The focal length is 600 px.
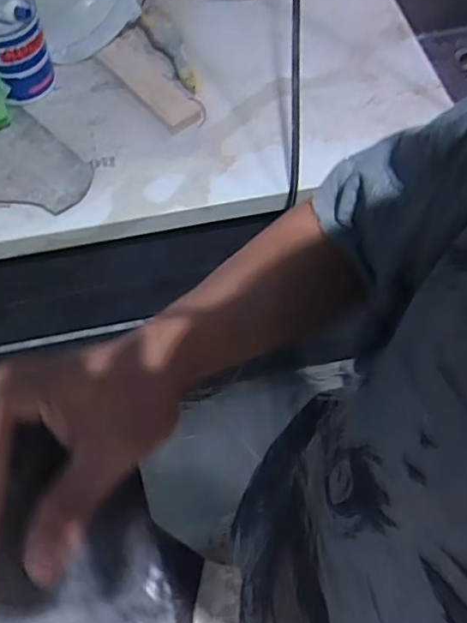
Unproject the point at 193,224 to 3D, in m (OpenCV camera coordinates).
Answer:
(-0.056, -0.120, 0.824)

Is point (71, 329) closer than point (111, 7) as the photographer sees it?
No

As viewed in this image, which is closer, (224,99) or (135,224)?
(135,224)

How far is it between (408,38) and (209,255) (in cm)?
46.3

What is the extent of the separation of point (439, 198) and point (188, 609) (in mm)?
253

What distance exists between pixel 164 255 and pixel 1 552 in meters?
0.679

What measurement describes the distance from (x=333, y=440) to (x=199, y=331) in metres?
0.134

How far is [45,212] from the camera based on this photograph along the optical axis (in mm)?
772

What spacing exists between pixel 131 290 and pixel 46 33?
41.2 centimetres

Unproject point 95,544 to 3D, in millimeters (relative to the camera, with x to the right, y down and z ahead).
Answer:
(-66, 111, 289)

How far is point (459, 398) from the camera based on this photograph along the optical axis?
0.900ft

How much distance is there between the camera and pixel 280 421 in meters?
1.493

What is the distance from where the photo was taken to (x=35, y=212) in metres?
0.773

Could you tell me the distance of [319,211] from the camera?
42.4 cm

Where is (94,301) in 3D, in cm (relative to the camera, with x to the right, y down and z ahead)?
(-23.5, -1.8, 100.4)

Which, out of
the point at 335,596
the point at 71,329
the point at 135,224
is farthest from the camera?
the point at 71,329

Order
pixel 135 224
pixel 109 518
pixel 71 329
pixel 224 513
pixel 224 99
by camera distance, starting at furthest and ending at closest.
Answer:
pixel 224 513 > pixel 71 329 > pixel 224 99 > pixel 135 224 > pixel 109 518

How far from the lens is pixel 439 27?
3.942 ft

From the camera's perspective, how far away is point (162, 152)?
83.4 cm

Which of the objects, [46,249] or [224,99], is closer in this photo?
[46,249]

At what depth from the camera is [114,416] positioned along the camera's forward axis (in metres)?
0.288

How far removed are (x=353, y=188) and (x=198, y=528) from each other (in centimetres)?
113.9

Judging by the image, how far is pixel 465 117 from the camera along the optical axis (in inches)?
11.90
